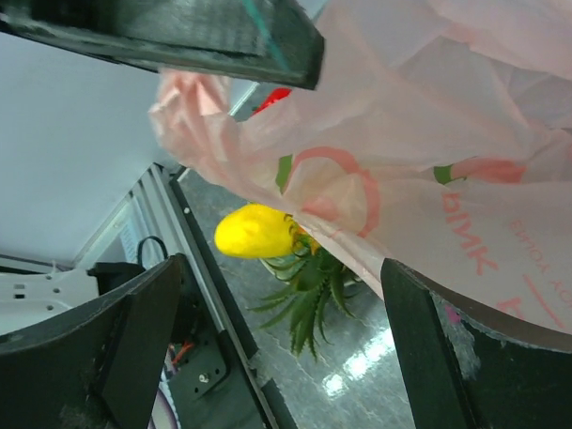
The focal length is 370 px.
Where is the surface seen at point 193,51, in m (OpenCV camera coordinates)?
(-0.025, -0.044, 0.098)

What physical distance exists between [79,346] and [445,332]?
8.5 centimetres

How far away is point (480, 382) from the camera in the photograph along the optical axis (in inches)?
2.99

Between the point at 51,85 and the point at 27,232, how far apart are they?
0.28 m

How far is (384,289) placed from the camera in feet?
0.48

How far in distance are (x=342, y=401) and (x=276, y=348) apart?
94 mm

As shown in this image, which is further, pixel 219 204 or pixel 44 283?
pixel 219 204

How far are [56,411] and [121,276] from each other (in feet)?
1.17

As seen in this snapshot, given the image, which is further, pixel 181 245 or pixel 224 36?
pixel 181 245

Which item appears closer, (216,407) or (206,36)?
(206,36)

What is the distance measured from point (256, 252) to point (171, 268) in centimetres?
25.2

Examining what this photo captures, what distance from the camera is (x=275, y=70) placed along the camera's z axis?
93 millimetres

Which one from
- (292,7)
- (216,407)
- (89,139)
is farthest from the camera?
(89,139)

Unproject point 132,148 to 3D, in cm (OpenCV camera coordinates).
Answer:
(-26.9, -11.5, 64.4)

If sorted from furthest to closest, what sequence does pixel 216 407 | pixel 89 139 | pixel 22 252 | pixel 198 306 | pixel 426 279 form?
pixel 22 252 > pixel 89 139 > pixel 198 306 > pixel 216 407 > pixel 426 279

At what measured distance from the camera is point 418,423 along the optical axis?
0.367 feet

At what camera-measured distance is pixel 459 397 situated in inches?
3.33

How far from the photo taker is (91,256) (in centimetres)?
70.9

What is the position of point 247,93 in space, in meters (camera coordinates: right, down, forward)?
(-0.061, -0.193, 0.587)

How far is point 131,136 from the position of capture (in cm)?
62.8

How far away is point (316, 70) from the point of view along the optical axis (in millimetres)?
96

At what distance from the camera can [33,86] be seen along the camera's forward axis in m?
0.51

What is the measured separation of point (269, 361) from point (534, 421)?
380mm
